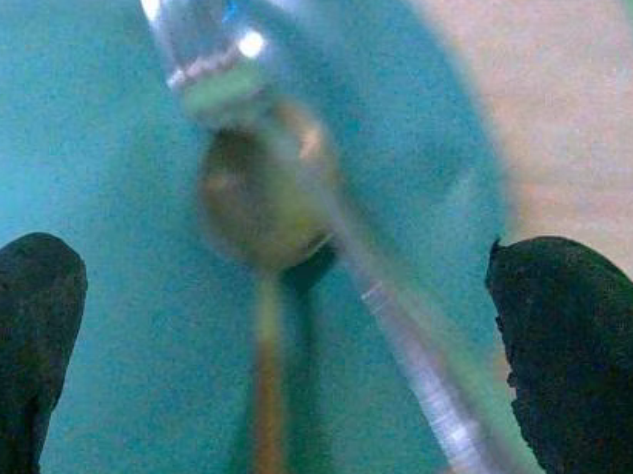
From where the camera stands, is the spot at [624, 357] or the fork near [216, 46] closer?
The spot at [624, 357], I think.
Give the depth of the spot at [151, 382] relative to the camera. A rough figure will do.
About 13 centimeters.
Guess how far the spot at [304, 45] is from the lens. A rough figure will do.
Somewhere near 17 centimeters.
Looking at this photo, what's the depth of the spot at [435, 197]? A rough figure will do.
15 centimeters.
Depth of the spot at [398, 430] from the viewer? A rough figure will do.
About 12 centimeters from the camera.
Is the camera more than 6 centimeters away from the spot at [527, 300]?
Yep.
